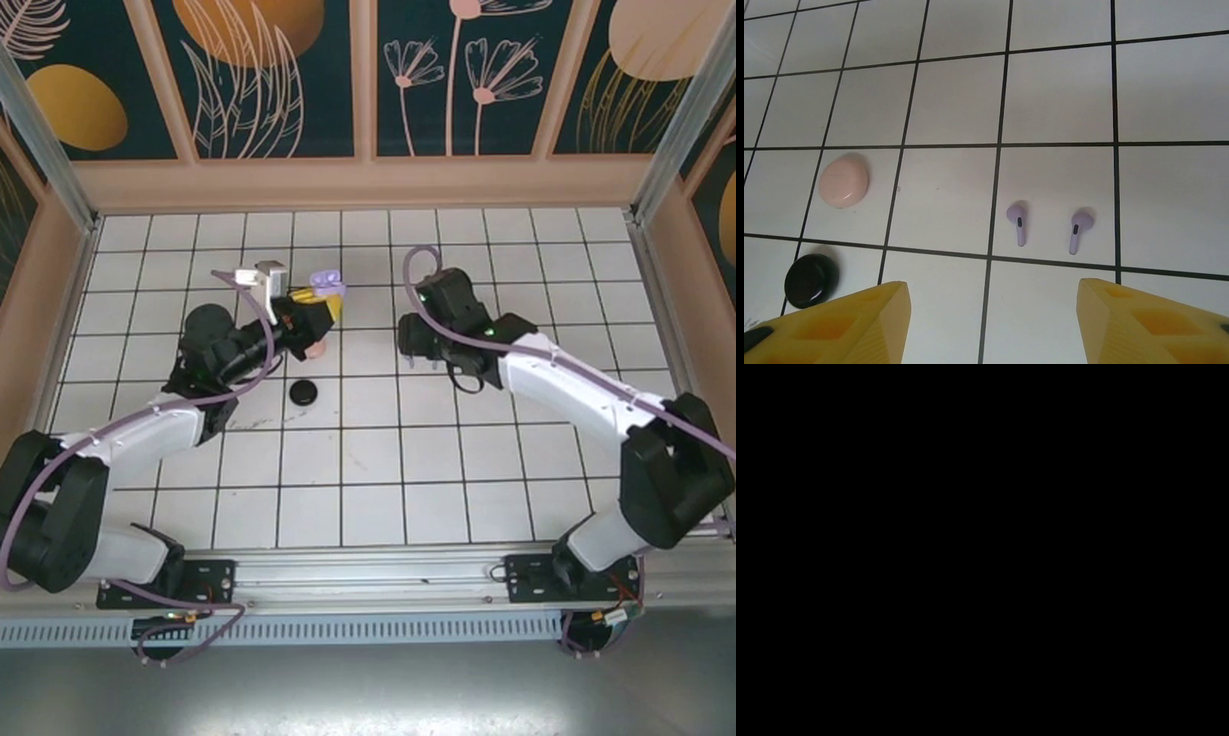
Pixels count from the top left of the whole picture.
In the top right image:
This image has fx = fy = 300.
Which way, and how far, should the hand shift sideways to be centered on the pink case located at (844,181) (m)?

Left by 0.140 m.

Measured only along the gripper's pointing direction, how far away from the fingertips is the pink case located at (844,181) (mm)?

About 189 mm.

